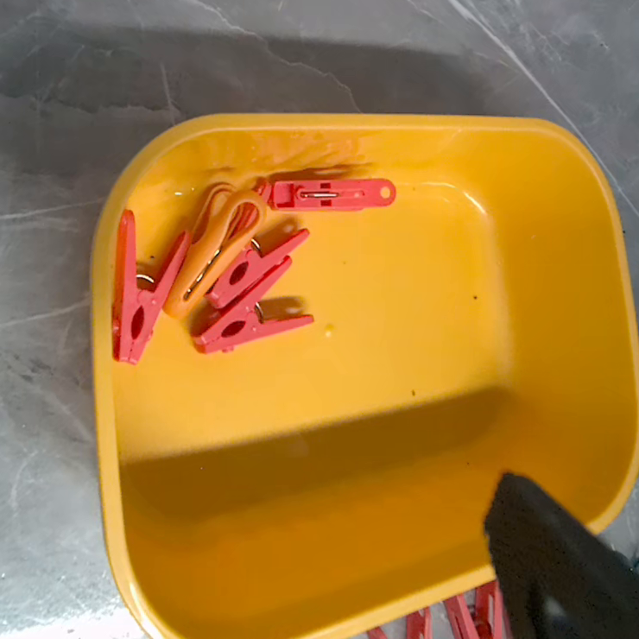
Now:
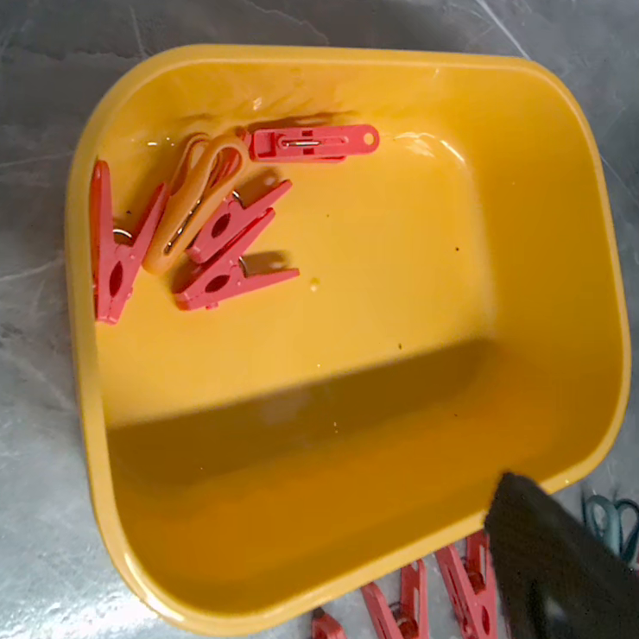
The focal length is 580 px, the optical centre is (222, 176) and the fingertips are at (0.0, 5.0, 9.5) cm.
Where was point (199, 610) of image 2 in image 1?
out of view
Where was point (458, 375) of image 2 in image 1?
[471, 423]
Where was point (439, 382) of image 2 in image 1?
[452, 429]
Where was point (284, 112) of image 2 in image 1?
[304, 164]
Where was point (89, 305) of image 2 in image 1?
[109, 346]
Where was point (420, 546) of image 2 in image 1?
[428, 594]
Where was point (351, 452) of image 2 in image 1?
[360, 497]
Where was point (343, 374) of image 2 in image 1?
[355, 418]
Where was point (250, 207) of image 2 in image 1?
[267, 255]
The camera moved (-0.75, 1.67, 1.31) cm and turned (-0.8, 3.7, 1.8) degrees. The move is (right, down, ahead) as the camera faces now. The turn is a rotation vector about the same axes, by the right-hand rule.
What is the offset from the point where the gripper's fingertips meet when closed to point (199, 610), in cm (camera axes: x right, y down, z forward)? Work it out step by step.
Match in image 1: out of view, so can't triangulate
Estimated depth ≈ 15.6 cm
Right of the camera ≈ -0.6 cm
Down from the camera ≈ 11.0 cm
From the fingertips = (right, down, depth) − fingertips = (-0.6, 11.0, 15.6) − (0.0, 5.0, 9.5) = (-0.6, 6.0, 6.1) cm
If I closed now, would that point be between the fingertips? no
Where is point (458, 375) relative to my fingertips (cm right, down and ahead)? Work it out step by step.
Match in image 1: (471, 423)
Lens distortion: small, but non-square pixels can throw off triangulation
Estimated depth ≈ 28.5 cm
Right of the camera ≈ 11.6 cm
Down from the camera ≈ 9.2 cm
From the fingertips = (right, down, depth) − fingertips = (11.6, 9.2, 28.5) − (0.0, 5.0, 9.5) = (11.6, 4.2, 19.0) cm
If I closed now, would that point be between the fingertips? no
